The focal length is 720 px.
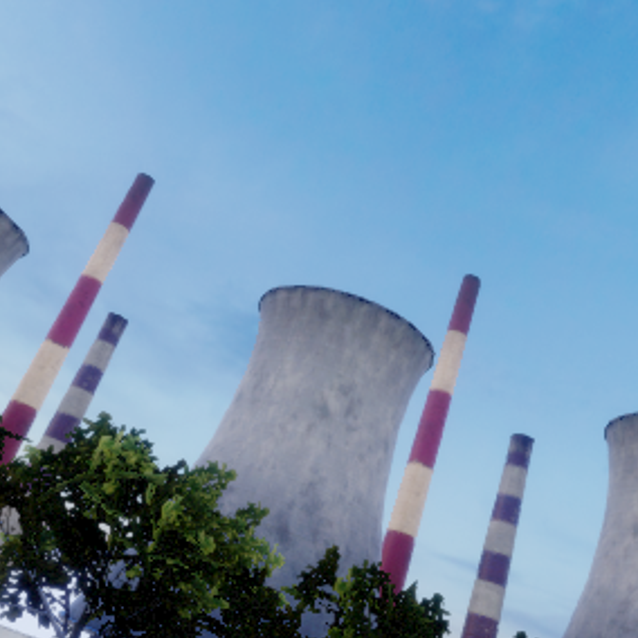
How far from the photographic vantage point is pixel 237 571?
1768 cm

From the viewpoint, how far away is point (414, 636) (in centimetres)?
1531

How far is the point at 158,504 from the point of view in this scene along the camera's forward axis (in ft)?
58.1

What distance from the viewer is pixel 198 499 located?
58.6ft

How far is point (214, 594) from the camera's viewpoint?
55.5 feet

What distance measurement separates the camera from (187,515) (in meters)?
18.0

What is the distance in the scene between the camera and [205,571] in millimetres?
16862
